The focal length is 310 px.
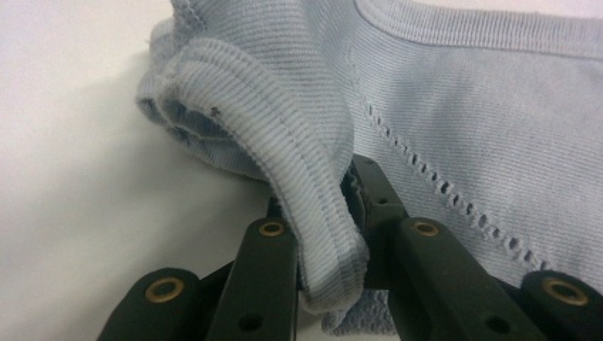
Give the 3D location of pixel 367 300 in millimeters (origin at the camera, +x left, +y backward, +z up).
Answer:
(-20, -93, -39)

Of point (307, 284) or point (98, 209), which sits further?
point (98, 209)

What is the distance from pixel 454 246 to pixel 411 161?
0.227 feet

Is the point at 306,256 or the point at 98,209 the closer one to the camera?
the point at 306,256

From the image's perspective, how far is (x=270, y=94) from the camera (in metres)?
0.07

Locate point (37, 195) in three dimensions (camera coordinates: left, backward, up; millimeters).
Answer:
(86, -100, -8)

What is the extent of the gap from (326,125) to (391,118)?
0.229 feet

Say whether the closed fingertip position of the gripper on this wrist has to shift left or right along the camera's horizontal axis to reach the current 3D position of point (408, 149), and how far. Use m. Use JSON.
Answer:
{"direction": "right", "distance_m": 0.037}

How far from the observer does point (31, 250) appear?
0.307 ft

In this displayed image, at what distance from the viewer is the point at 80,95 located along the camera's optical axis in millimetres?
117

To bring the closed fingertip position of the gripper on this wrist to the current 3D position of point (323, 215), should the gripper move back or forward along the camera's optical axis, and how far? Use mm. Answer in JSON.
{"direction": "back", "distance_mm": 35}

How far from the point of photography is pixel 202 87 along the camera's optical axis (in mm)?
70

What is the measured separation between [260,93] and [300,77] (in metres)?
0.01

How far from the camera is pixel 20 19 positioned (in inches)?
4.86

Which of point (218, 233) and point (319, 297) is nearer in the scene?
point (319, 297)

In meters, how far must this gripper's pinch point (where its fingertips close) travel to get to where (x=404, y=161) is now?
0.04

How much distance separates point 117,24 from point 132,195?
3.16 inches

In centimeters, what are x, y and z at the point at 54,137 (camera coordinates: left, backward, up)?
(8.7, -10.8, 1.2)

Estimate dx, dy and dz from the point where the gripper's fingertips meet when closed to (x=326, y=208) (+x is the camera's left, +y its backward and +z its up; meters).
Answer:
(0.003, 0.035, -0.002)

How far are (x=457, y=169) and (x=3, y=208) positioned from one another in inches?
6.35

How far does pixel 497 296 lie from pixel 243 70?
0.224 feet

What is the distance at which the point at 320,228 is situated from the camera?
0.08 metres

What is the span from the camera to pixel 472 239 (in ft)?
0.38

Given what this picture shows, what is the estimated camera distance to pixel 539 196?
123 millimetres

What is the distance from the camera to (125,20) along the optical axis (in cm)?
13.6
